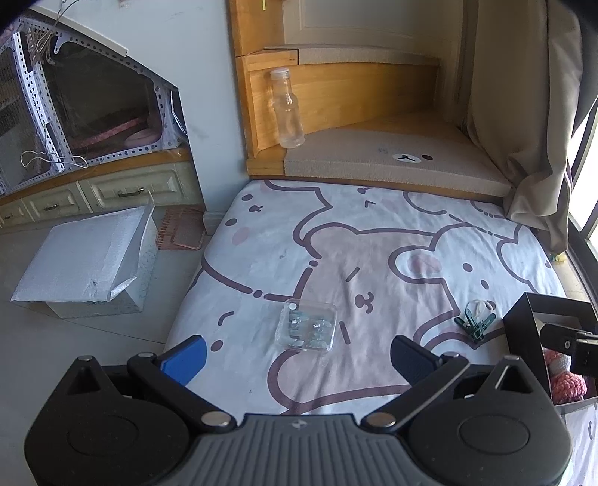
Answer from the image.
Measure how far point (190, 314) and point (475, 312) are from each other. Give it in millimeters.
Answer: About 427mm.
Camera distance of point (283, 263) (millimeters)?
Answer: Its depth is about 438mm.
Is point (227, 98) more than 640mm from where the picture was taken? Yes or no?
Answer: no
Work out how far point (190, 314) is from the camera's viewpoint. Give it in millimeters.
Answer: 383mm.
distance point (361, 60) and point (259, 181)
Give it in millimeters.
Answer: Best guess: 425mm.
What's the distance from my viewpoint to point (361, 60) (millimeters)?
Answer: Looks like 551mm.
